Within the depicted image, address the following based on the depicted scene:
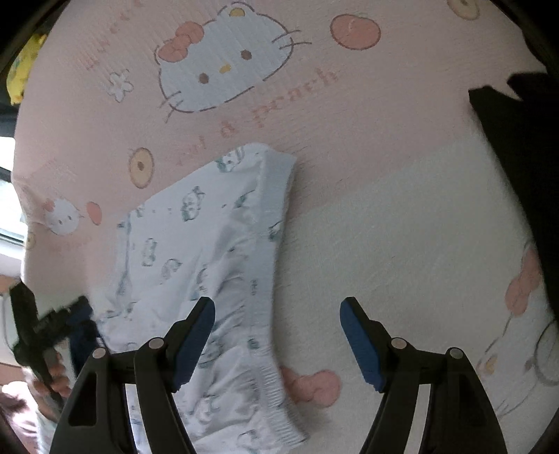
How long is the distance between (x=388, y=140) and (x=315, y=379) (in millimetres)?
207

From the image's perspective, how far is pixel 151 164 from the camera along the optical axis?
26.1 cm

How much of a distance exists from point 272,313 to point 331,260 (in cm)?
6.6

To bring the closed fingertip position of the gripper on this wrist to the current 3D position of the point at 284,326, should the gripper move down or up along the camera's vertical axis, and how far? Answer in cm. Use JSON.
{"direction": "down", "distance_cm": 3.6}

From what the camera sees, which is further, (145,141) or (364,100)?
(145,141)

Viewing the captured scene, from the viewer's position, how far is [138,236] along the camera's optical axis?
296 mm

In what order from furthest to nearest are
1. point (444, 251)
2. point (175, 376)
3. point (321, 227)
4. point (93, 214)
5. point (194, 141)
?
point (93, 214)
point (194, 141)
point (321, 227)
point (444, 251)
point (175, 376)

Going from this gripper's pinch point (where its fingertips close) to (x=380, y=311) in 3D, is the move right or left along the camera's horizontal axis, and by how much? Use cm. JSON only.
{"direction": "right", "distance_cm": 7.2}

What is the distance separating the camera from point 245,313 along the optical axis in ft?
0.57

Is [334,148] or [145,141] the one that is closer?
[334,148]

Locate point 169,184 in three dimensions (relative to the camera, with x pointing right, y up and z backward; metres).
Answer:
(-0.149, 0.074, -0.262)

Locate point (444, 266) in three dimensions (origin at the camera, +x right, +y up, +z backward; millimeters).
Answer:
(117, -19, -119)

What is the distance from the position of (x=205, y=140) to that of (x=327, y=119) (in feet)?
0.47

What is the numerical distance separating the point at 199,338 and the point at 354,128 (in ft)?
0.64

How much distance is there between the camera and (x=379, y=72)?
15.2 centimetres

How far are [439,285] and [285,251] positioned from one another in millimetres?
126

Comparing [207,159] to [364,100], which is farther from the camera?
[207,159]

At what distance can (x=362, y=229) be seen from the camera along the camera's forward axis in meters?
0.15

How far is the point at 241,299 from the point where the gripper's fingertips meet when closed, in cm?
6.2

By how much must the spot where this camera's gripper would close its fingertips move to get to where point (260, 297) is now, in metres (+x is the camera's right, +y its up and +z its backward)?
(-0.016, -0.013, -0.049)

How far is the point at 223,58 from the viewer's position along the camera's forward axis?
0.598ft

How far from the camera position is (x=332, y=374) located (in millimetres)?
141

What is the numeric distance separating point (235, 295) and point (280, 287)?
0.131ft

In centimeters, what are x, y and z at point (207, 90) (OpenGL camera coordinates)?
(-8.6, 18.0, -20.6)

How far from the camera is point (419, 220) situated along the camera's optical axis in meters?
0.13

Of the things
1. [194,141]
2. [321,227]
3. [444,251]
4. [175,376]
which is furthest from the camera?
[194,141]

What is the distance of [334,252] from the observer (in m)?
0.16
